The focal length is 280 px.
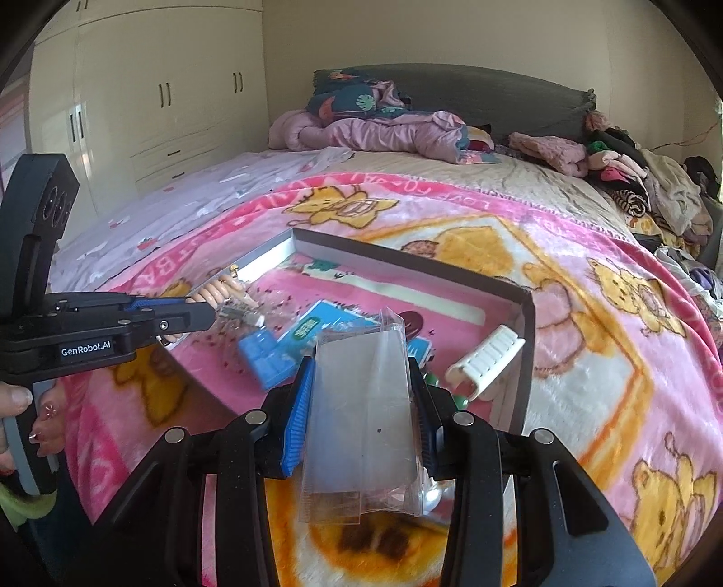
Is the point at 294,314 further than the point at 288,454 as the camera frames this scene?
Yes

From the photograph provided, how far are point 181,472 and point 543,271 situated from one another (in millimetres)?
431

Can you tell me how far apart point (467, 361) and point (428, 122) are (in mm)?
1219

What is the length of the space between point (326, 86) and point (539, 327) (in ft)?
5.995

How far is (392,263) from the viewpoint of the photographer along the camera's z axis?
1.023 feet

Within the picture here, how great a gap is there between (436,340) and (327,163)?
909 mm

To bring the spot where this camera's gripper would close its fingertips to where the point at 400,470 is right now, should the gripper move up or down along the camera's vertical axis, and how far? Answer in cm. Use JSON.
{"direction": "down", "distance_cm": 1.9}

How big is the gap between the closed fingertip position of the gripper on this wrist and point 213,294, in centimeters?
11.3

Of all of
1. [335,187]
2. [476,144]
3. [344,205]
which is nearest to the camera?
[344,205]

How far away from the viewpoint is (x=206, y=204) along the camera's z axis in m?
0.614

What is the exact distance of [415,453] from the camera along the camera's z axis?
3.12 inches

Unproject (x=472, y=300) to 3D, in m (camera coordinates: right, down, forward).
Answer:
(0.120, 0.005, 0.275)

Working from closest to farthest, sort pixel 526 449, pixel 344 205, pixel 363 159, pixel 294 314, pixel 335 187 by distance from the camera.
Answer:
pixel 526 449 → pixel 294 314 → pixel 344 205 → pixel 335 187 → pixel 363 159

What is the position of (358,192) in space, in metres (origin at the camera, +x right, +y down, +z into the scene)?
(-0.003, -0.232, 0.589)

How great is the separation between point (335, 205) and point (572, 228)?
52.9cm

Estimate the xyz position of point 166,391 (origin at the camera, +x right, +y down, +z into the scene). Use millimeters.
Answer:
(-178, 88, 199)

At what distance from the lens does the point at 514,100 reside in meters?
1.261

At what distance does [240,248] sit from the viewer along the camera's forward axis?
399 mm

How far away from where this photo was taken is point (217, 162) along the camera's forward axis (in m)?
2.100

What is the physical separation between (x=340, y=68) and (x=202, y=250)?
2353 mm

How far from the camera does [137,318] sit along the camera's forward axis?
10.9cm

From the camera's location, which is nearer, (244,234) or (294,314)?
(294,314)

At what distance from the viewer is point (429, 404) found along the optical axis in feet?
0.272

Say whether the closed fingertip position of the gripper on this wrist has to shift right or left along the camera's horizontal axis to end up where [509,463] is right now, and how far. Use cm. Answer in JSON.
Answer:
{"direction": "right", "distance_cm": 4.1}

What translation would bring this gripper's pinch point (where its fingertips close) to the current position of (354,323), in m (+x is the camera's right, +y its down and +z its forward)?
(-0.006, -0.011, 0.133)

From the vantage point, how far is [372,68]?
160.7 centimetres

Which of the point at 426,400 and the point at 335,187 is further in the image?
the point at 335,187
